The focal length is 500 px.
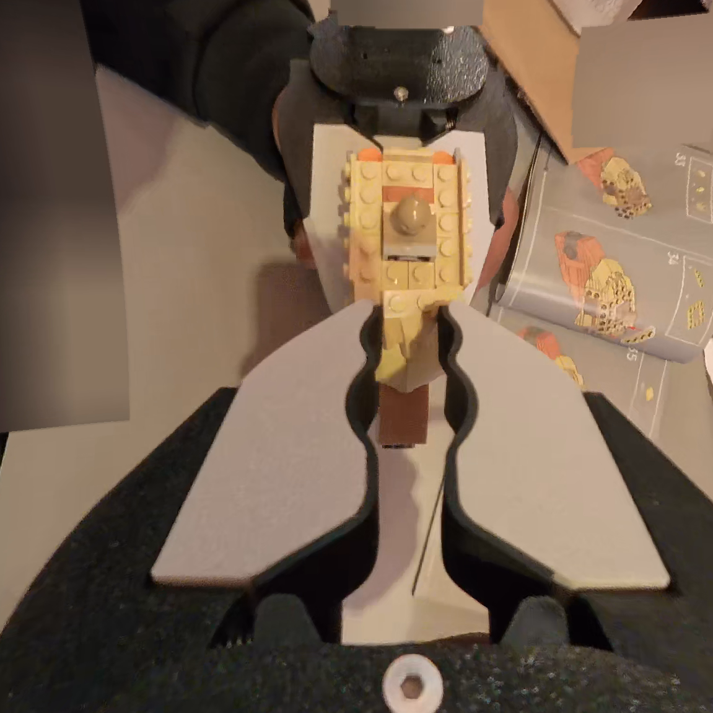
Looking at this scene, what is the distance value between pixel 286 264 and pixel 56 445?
16.3 cm

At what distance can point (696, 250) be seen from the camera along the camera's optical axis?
0.942 feet

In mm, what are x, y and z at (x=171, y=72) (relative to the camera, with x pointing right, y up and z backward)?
(-100, 156, -283)

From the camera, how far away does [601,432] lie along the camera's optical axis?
82 millimetres

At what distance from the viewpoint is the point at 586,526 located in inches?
2.67

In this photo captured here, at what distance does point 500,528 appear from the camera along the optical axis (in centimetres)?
6.8

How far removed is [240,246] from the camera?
1.027ft

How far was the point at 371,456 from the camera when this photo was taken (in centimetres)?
8.2

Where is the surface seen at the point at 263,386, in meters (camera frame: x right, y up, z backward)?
(-0.017, -0.006, -0.097)

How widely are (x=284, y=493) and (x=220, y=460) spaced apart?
13 millimetres

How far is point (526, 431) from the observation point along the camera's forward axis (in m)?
0.083

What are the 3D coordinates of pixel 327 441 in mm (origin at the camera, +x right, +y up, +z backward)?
(-5, -14, -85)

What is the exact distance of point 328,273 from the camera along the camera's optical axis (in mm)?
179

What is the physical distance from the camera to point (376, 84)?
0.194 m

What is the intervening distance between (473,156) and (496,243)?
4.5 centimetres
